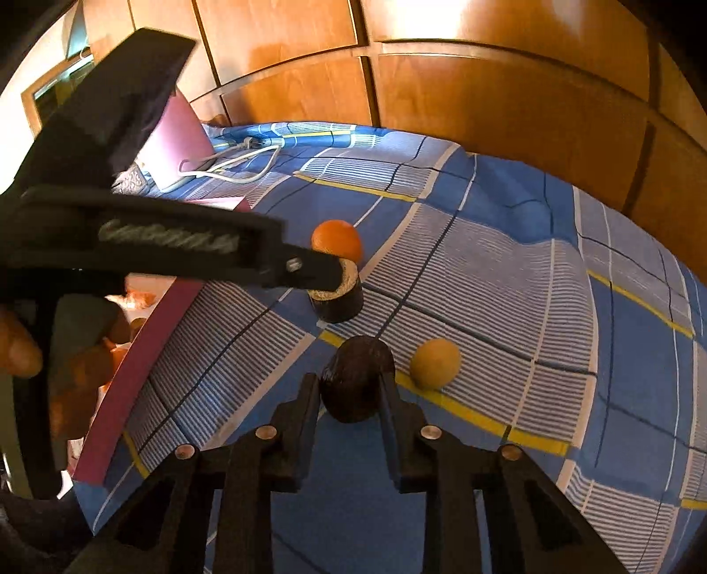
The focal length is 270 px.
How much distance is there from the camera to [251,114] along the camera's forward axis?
1.453 ft

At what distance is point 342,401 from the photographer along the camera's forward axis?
4.64 inches

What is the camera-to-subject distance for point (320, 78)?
0.321m

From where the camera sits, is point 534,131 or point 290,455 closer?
point 290,455

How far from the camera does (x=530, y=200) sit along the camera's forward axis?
7.91 inches

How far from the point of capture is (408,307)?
0.177m

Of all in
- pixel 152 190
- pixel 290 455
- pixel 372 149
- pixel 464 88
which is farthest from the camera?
pixel 152 190

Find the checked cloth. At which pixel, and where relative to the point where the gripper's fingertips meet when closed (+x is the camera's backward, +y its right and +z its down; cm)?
[507,274], offset (-4.6, 11.8, -6.1)

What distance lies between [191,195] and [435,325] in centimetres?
41.2

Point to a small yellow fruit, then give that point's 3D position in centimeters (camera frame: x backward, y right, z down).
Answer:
(435, 364), at (-13.1, 4.5, 2.9)

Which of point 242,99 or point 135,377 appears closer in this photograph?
point 135,377

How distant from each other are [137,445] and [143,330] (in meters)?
0.085

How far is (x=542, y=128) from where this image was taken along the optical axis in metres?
0.212

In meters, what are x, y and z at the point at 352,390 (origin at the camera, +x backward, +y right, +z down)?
(-0.116, 0.002, 0.037)

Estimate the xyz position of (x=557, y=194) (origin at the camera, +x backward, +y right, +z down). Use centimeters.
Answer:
(-20.9, 22.7, -12.1)

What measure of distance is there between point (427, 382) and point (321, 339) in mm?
72

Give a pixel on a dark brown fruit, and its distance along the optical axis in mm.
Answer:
(355, 379), 116 mm

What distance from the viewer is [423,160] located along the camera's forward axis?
0.860 ft

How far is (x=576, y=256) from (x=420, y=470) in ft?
0.663

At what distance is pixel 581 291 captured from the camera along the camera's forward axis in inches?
5.45
